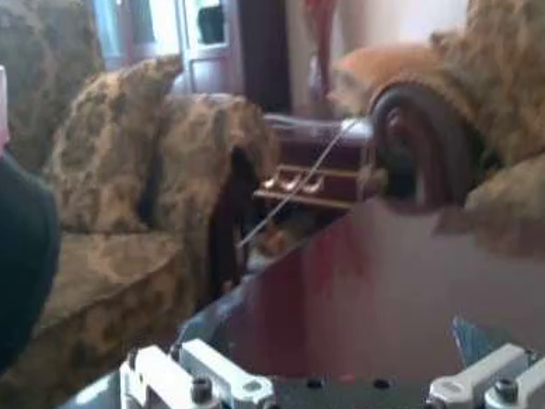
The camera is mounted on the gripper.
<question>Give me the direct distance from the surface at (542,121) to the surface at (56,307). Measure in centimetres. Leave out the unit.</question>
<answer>139.6</answer>
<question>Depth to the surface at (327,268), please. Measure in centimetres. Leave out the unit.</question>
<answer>71.7</answer>
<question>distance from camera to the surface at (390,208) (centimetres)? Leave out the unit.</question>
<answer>93.5</answer>
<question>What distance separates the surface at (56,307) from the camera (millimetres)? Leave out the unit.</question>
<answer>892</answer>
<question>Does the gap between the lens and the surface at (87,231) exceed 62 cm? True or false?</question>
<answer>true</answer>
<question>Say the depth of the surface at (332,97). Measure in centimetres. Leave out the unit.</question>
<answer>216.0</answer>
